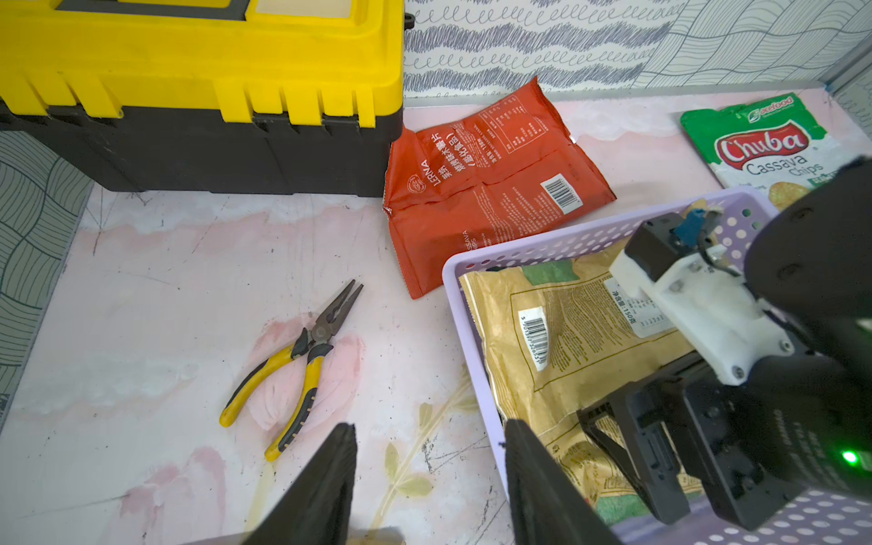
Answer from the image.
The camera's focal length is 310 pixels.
Could you work out how far sideways the hand needs to shift to line up with the orange-red bag at (x=488, y=178)? Answer in a sentence.
Measured sideways from the fingers, the position of the orange-red bag at (x=488, y=178) is 72 millimetres right.

How much further along its pointing direction must the tool tip go to reach the level of the orange-red bag at (x=488, y=178)? Answer in a sentence.
Ignoring sideways offset, the orange-red bag at (x=488, y=178) is ahead of the fingertips along the gripper's pointing direction by 320 millimetres.

Homework: in the wrist camera image, how far above or below the gripper axis is the orange-red bag at (x=488, y=178)? Answer in a sentence.
In gripper coordinates, the vertical delta from the gripper's pointing axis to the orange-red bag at (x=488, y=178) is 7 millimetres up.

